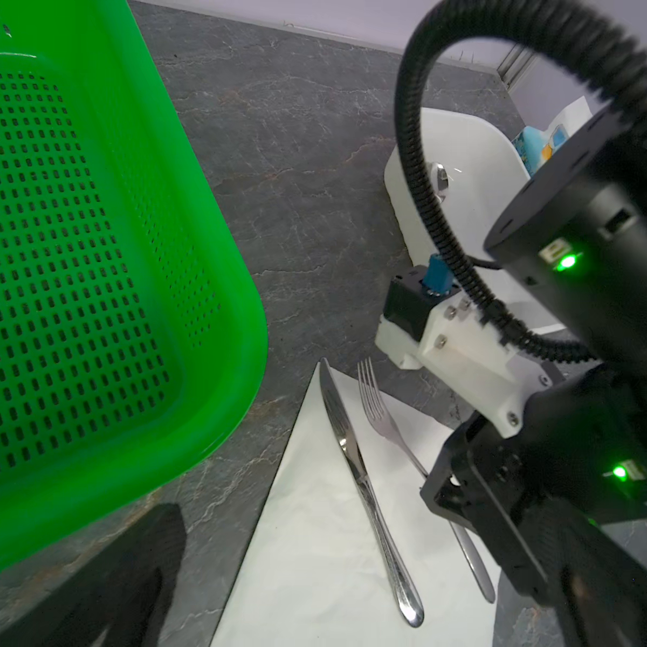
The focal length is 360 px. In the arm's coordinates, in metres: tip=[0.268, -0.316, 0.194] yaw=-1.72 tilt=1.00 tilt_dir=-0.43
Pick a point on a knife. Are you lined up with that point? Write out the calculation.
Knife: pixel (409, 605)
Where the gripper would land if lowered vertically: (241, 524)
Error right in the image ≈ 0.122 m
Error up in the image ≈ -0.049 m
Image right, in the arm's axes = (cos(yaw), sin(yaw)) = (cos(-1.72), sin(-1.72)) = (-0.149, -0.989)
Image up, in the arm's axes = (-sin(yaw), cos(yaw)) = (0.989, -0.149)
Move = error right × image right + error up × image up = 0.122 × (-0.149, -0.989) + (-0.049) × (0.989, -0.149) = (-0.067, -0.113) m
Goal = tip + move = (0.268, -0.316) + (-0.067, -0.113) = (0.201, -0.429) m
Distance to move = √((-0.067)² + (-0.113)²) = 0.131 m
Lined up (within 0.02 m)? 0.131 ≥ 0.02, so no
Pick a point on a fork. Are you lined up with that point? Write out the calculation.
Fork: pixel (384, 425)
Where the gripper would land if lowered vertically: (241, 524)
Error right in the image ≈ 0.107 m
Error up in the image ≈ 0.067 m
Image right, in the arm's axes = (cos(yaw), sin(yaw)) = (cos(-1.72), sin(-1.72)) = (-0.149, -0.989)
Image up, in the arm's axes = (-sin(yaw), cos(yaw)) = (0.989, -0.149)
Move = error right × image right + error up × image up = 0.107 × (-0.149, -0.989) + 0.067 × (0.989, -0.149) = (0.050, -0.116) m
Goal = tip + move = (0.268, -0.316) + (0.050, -0.116) = (0.318, -0.432) m
Distance to move = √(0.050² + (-0.116)²) = 0.126 m
Lined up (within 0.02 m)? 0.126 ≥ 0.02, so no
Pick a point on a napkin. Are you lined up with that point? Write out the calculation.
Napkin: pixel (312, 594)
Where the gripper would land if lowered vertically: (241, 524)
Error right in the image ≈ 0.050 m
Error up in the image ≈ -0.039 m
Image right, in the arm's axes = (cos(yaw), sin(yaw)) = (cos(-1.72), sin(-1.72)) = (-0.149, -0.989)
Image up, in the arm's axes = (-sin(yaw), cos(yaw)) = (0.989, -0.149)
Move = error right × image right + error up × image up = 0.050 × (-0.149, -0.989) + (-0.039) × (0.989, -0.149) = (-0.046, -0.044) m
Goal = tip + move = (0.268, -0.316) + (-0.046, -0.044) = (0.222, -0.360) m
Distance to move = √((-0.046)² + (-0.044)²) = 0.064 m
Lined up (within 0.02 m)? 0.064 ≥ 0.02, so no
